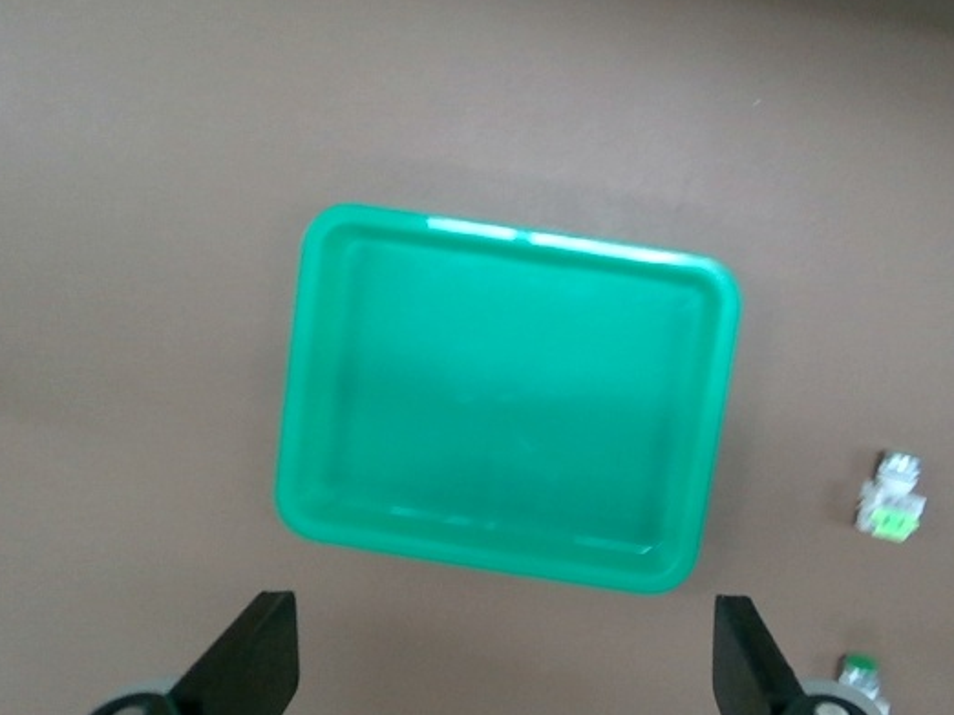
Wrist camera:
Prompt: depth of the green tray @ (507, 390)
1. 46.7 in
2. 22.5 in
Response: 2. 22.5 in

Prompt: what's the side-to-side gap from the fingers to the green tray
1. 1.1 in left
2. 1.1 in right
Response: 1. 1.1 in left

